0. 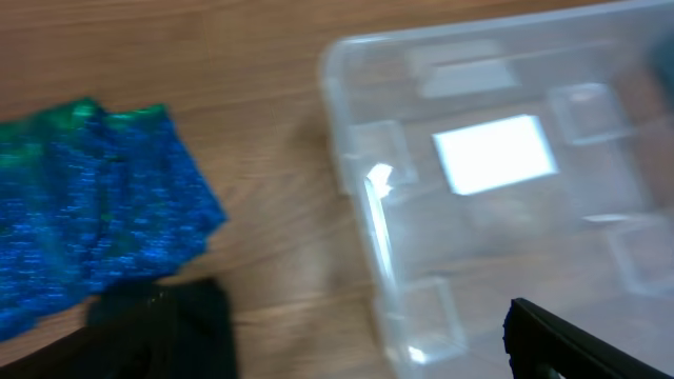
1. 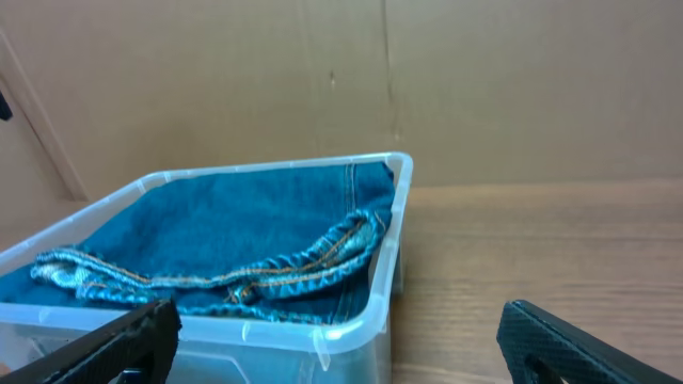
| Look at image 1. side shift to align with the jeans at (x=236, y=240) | 10 centimetres left |
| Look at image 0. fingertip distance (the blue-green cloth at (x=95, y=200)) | 32 centimetres |
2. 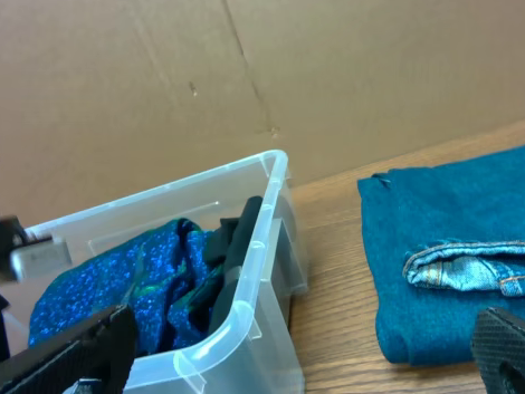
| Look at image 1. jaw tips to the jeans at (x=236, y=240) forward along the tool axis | 20 centimetres |
